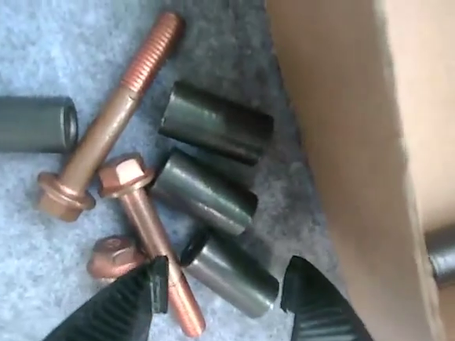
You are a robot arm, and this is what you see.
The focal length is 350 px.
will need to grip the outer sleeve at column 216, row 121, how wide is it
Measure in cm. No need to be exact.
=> 2 cm
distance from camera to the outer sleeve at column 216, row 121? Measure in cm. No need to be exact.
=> 12 cm
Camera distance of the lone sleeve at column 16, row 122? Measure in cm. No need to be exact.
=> 11 cm
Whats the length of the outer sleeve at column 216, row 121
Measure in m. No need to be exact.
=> 0.04 m
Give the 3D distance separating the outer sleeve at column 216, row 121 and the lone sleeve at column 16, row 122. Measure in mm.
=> 62 mm
